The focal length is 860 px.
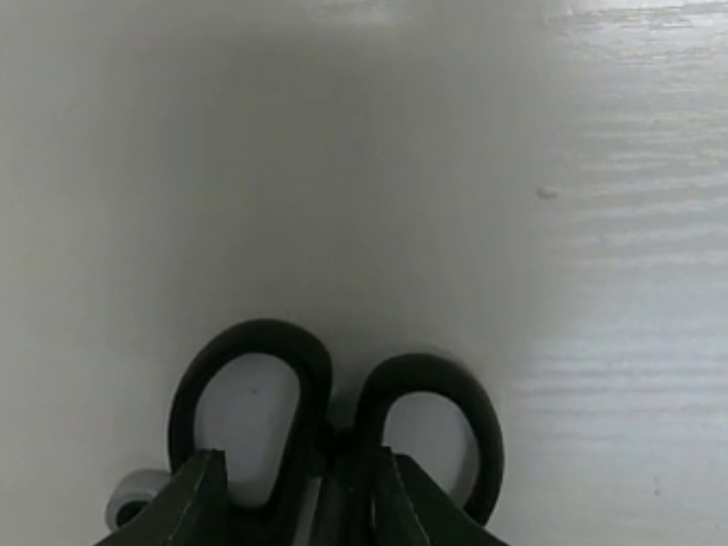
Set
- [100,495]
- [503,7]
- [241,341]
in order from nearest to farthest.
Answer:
1. [503,7]
2. [241,341]
3. [100,495]

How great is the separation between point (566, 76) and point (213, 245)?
0.215 feet

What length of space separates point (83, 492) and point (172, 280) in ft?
0.187

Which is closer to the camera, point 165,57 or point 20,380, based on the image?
point 165,57

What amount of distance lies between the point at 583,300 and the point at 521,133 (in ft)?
0.103

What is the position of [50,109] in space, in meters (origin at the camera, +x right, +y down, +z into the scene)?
(-0.054, -0.028, 0.146)

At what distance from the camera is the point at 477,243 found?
0.148 meters

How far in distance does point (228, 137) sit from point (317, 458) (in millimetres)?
61

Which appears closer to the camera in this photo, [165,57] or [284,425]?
[165,57]

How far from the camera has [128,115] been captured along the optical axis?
14.5cm

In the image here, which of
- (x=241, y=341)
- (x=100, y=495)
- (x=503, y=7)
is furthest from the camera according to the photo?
(x=100, y=495)

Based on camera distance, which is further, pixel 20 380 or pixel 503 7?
pixel 20 380

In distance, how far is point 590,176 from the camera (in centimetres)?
14.1

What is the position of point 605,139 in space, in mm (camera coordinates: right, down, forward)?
(38, -21, 139)

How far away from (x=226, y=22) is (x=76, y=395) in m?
0.080

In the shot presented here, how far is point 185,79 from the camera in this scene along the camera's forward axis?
14.2 cm

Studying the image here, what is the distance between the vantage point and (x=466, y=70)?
0.449 ft

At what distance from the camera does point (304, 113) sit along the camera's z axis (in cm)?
14.2

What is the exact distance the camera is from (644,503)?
16.4 centimetres

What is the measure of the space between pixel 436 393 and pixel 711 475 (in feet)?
0.181

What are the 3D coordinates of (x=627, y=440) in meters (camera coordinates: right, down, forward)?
(0.049, 0.031, 0.159)

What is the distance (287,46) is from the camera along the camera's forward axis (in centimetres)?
13.8

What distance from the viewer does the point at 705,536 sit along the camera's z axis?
166 millimetres
